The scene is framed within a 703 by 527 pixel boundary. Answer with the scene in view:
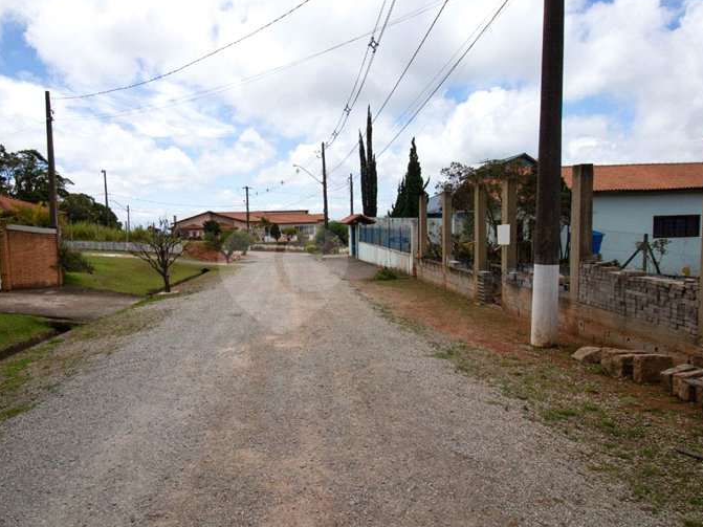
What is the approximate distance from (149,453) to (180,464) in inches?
15.2

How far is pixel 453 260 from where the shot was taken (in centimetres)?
1763

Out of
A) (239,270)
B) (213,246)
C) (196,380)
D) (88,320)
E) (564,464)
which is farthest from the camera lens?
(213,246)

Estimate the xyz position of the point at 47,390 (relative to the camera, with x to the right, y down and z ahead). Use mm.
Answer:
(-3623, 1515, 6275)

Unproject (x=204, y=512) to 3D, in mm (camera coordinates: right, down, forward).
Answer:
(-927, 1574, 3409)

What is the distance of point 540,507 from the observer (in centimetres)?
365

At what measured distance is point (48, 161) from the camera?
18.6m

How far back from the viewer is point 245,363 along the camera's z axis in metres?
7.49

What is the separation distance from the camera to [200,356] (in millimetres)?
7882

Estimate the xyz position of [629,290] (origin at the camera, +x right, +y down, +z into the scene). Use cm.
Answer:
(383, 40, 840)

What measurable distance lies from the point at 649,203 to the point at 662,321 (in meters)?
21.1

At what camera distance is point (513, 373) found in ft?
23.5

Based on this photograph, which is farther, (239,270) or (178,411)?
(239,270)

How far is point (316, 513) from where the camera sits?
3454 millimetres

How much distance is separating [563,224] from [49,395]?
56.8 ft

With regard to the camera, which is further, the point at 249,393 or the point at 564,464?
the point at 249,393

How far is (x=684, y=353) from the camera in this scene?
23.6 ft

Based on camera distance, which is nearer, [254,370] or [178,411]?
[178,411]

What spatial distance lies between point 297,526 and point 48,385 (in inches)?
185

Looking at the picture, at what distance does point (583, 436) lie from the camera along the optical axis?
4918 millimetres

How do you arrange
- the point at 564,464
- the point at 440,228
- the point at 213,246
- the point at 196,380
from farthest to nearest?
the point at 213,246
the point at 440,228
the point at 196,380
the point at 564,464

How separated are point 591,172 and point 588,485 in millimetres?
6864

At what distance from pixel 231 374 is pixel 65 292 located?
11953 mm
